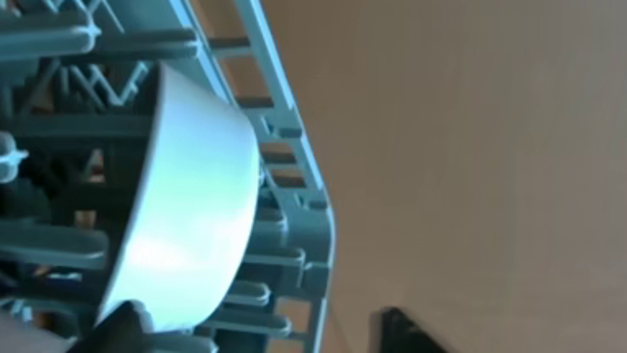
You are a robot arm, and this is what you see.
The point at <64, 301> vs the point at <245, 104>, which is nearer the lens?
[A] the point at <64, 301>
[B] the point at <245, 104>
A

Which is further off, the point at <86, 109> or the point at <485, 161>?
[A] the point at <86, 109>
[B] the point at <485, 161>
B

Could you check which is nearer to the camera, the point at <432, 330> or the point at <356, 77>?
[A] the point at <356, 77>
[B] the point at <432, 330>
A

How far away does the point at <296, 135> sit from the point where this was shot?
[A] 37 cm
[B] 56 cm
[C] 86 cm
A

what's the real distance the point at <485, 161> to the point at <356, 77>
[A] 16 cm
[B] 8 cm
A

